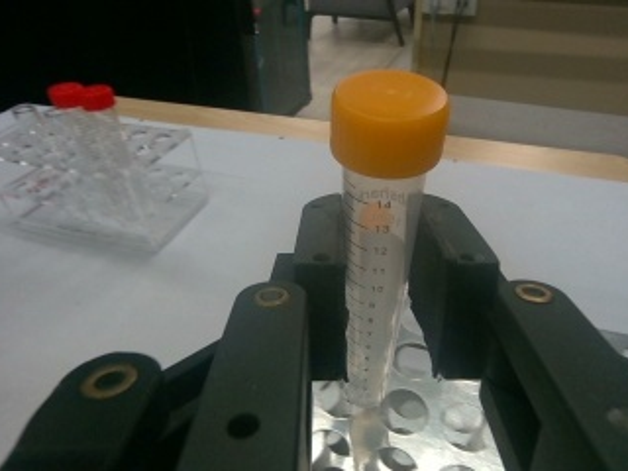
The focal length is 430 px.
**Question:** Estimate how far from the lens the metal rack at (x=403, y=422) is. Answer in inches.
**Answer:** About 5.9 in.

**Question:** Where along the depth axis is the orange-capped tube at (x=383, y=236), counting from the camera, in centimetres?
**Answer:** About 8.2 cm.

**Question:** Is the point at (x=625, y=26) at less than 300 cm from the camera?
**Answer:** Yes.

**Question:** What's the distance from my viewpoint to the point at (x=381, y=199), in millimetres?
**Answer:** About 76 mm.

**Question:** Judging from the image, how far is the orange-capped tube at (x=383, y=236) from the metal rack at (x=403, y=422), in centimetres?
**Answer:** About 9.7 cm.

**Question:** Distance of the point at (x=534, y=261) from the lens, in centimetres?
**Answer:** About 31.8 cm.

